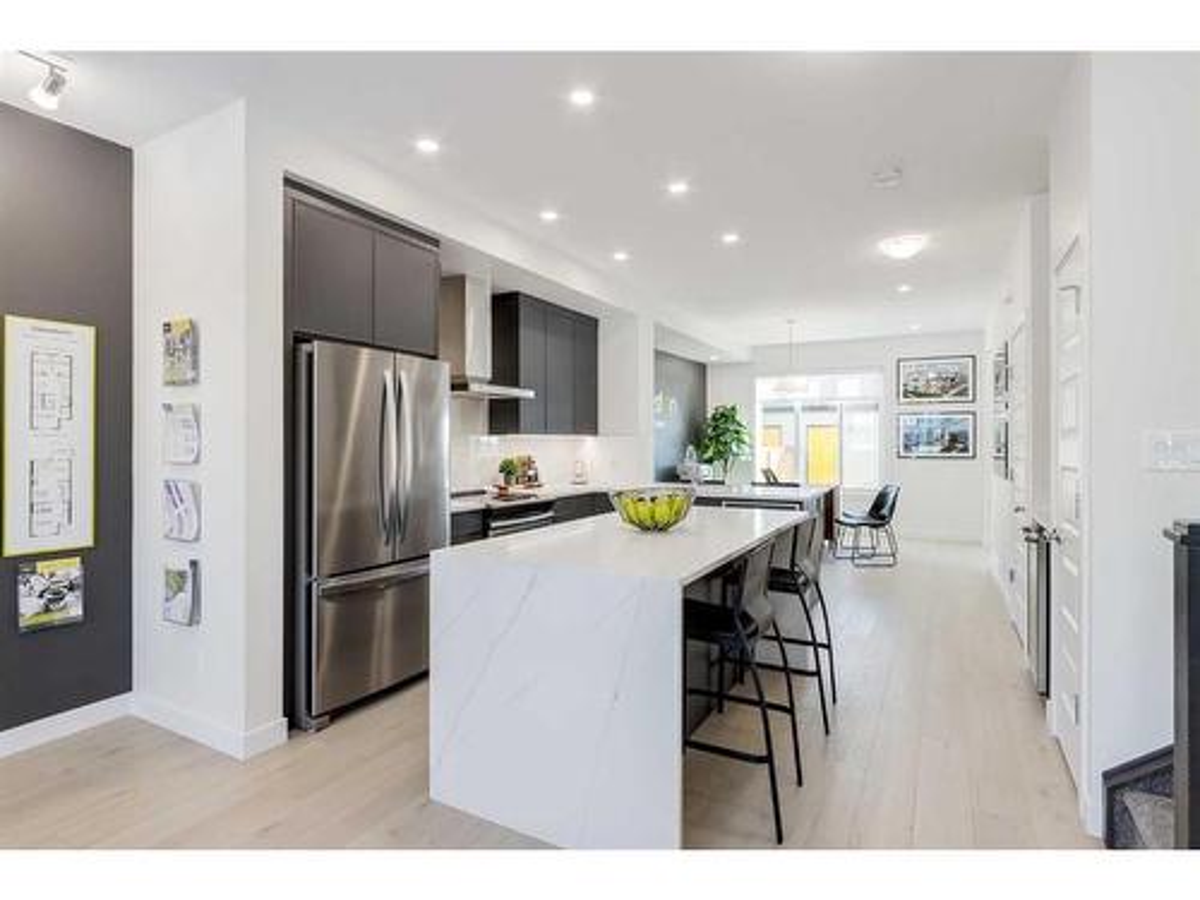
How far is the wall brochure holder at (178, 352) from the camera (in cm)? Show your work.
Edge pixels: (180, 318), (181, 386)
Physical size ≈ 29.8 cm
Apparent size = √((181 - 180)² + (386 - 318)²) = 68 px
Focal length ≈ 670 px
Distance = focal length × physical size / apparent size = 670 × 29.8 / 68 = 293.6 cm
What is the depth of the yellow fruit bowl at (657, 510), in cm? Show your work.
Edge pixels: (611, 500), (694, 498)
Physical size ≈ 34.6 cm
Apparent size = √((694 - 611)² + (500 - 498)²) = 83 px
Distance = focal length × physical size / apparent size = 670 × 34.6 / 83 = 279.3 cm
